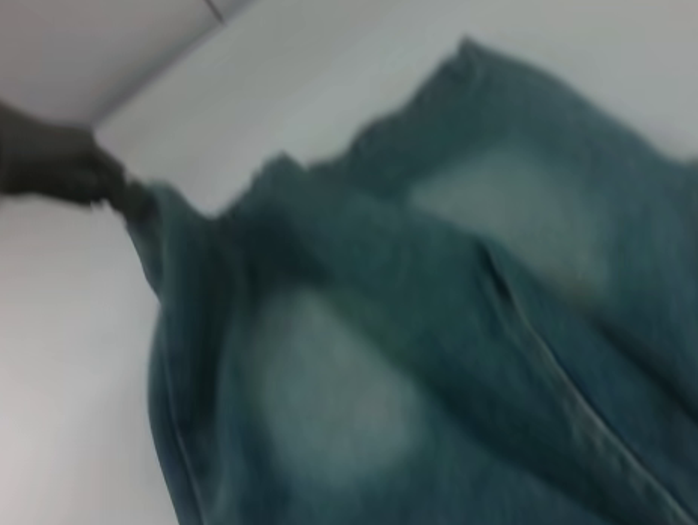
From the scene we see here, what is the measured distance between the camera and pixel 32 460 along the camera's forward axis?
55.8 cm

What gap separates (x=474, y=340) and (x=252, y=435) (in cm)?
13.6

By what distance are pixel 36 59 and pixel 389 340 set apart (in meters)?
0.51

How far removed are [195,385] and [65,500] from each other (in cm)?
9.7

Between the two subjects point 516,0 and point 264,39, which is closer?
point 516,0

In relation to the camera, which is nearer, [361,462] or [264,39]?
[361,462]

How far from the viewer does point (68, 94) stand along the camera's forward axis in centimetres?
85.1

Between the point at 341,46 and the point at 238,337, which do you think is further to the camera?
the point at 341,46

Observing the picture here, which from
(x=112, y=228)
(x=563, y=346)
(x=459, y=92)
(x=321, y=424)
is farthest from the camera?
(x=112, y=228)

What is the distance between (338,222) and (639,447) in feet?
0.83

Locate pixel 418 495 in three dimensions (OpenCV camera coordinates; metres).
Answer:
(0.029, 0.098, 0.381)

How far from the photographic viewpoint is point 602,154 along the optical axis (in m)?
0.45

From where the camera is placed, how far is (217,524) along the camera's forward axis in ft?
1.41

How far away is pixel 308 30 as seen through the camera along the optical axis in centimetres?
76.7

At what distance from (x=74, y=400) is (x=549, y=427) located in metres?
0.34

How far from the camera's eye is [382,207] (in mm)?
494

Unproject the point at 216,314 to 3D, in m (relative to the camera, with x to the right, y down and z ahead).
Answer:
(-0.078, 0.031, 0.539)

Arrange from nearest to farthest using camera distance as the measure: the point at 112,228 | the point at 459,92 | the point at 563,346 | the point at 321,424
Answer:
the point at 563,346 < the point at 321,424 < the point at 459,92 < the point at 112,228

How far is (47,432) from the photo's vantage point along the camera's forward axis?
57.0 cm

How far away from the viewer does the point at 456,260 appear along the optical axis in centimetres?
43.9

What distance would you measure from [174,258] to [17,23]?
1.222 feet

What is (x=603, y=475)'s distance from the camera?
318 mm

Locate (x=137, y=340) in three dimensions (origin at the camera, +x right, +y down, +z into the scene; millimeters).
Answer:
(-134, 50, 587)
